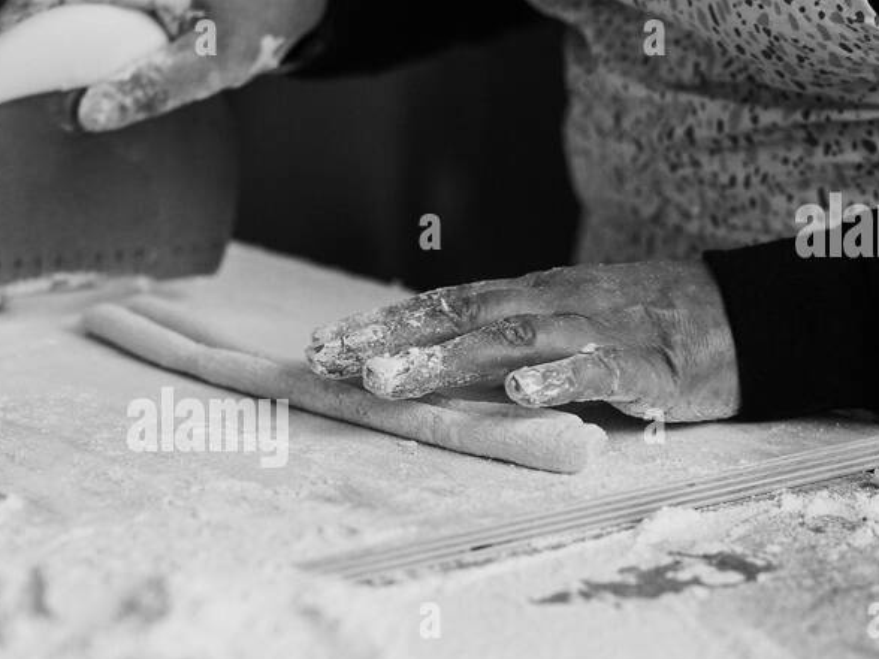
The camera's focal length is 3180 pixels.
the rolled dough log near (341, 398) → the dough cutter near (66, 197) length: 0.20 metres.
